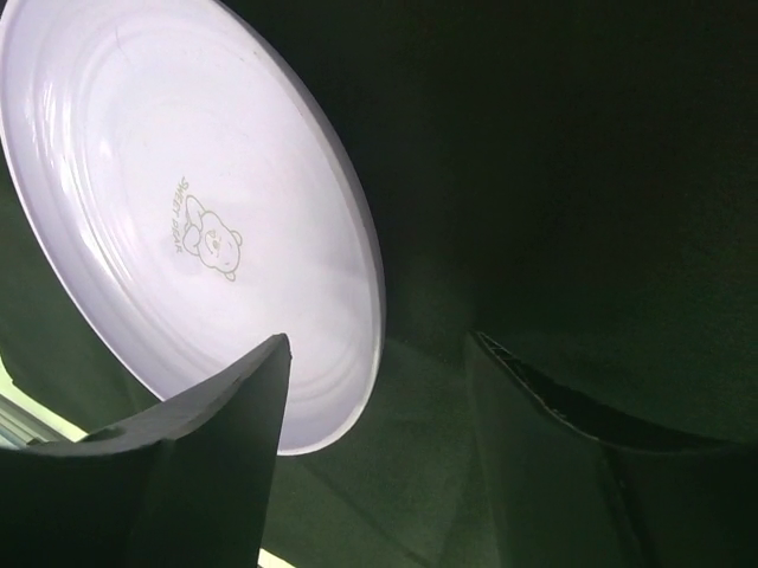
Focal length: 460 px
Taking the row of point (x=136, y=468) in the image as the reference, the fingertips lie above it.
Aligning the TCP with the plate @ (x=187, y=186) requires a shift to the left.
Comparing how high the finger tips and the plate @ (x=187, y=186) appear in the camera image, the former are lower.
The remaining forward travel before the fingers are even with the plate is 3.0 inches.
